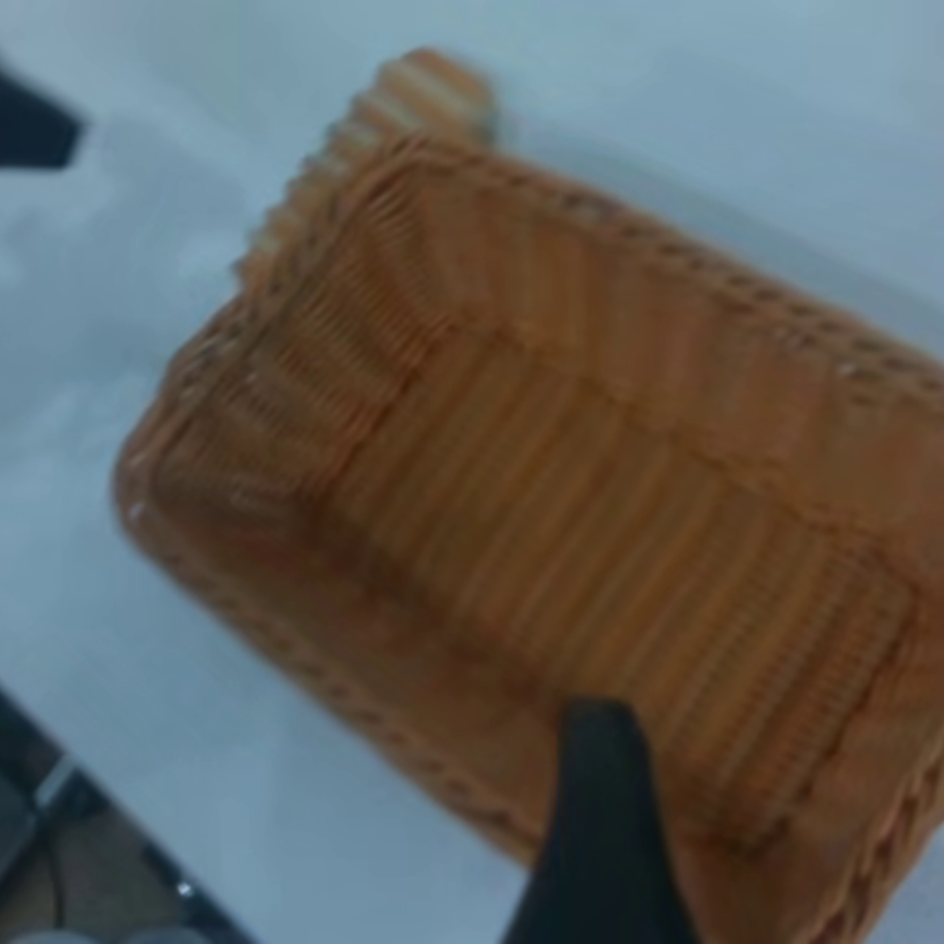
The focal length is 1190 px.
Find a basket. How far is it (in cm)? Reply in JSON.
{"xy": [589, 512], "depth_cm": 47.2}
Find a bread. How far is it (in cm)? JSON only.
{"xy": [392, 111], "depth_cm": 52.3}
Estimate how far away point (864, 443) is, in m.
0.414
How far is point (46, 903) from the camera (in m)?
1.258
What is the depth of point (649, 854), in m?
0.095
